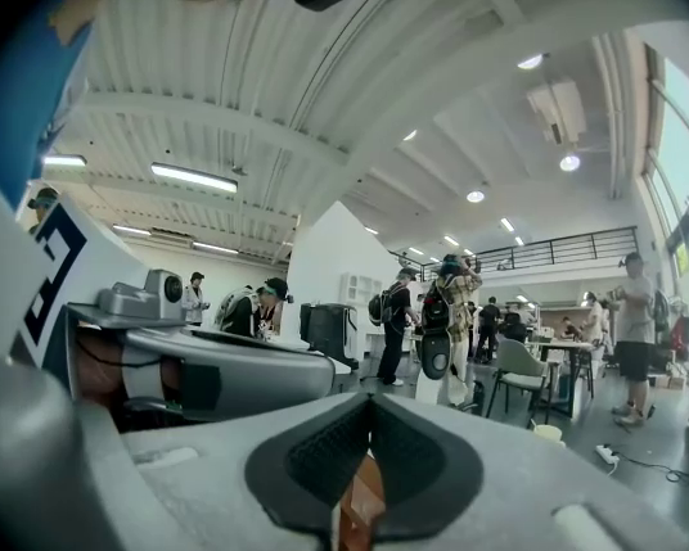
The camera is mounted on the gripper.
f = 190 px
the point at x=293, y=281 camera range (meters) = 3.15
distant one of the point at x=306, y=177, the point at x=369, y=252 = point at x=369, y=252
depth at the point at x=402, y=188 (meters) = 6.30
